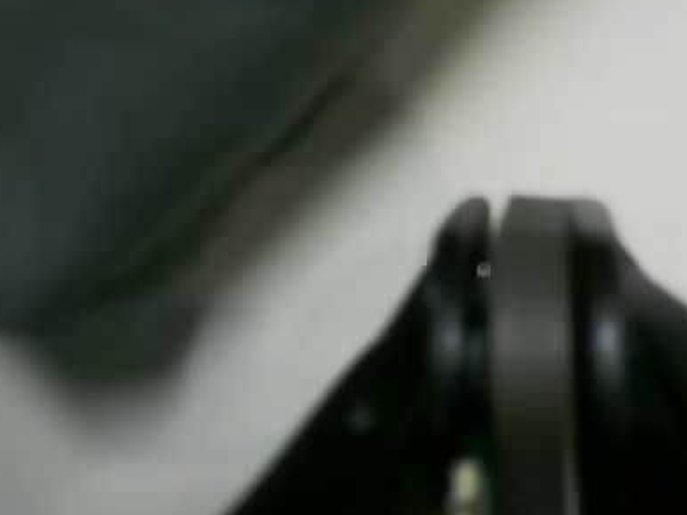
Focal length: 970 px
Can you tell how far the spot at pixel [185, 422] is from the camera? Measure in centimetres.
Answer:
15.9 centimetres.
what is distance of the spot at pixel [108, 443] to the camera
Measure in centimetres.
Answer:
16.3 centimetres.
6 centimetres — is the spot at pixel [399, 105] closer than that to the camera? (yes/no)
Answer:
No.
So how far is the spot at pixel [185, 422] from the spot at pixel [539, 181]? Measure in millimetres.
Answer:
67 millimetres.
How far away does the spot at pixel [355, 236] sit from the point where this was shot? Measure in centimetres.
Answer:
14.4 centimetres.
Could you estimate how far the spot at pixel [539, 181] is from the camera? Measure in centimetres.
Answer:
13.6 centimetres.
